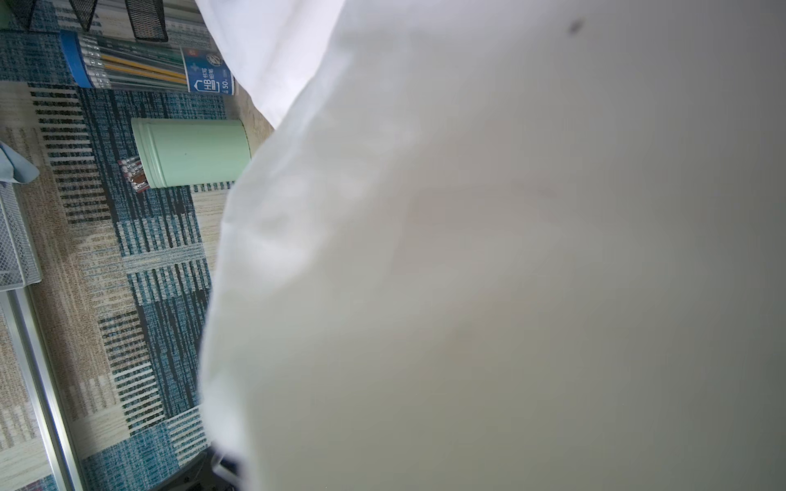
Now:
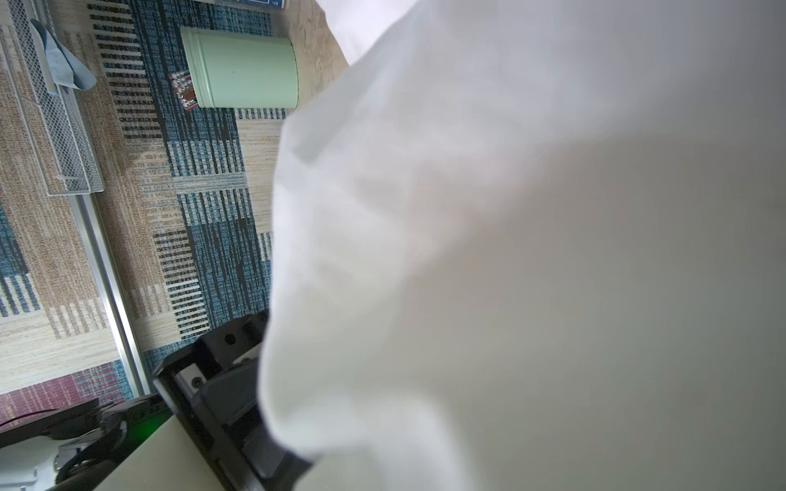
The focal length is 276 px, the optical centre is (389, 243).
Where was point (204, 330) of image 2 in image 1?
[157, 420]
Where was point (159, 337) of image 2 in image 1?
[103, 437]
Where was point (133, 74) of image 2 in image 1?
[81, 161]
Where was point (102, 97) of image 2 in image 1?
[45, 186]
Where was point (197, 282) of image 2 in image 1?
[149, 366]
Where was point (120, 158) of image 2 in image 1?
[62, 244]
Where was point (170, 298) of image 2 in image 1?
[117, 390]
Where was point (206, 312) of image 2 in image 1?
[161, 398]
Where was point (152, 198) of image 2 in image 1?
[98, 282]
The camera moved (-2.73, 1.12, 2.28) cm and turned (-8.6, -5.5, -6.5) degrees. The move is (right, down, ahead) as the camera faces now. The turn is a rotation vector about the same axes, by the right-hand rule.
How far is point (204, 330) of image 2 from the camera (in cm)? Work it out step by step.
Match in image 1: (157, 420)
Lens distortion: small, but non-square pixels can throw off triangulation
Estimated depth ~ 69.2 cm
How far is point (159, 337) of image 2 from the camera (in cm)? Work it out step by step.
Match in image 1: (103, 437)
Lens distortion: small, but non-square pixels can throw off triangulation
Estimated depth ~ 64.7 cm
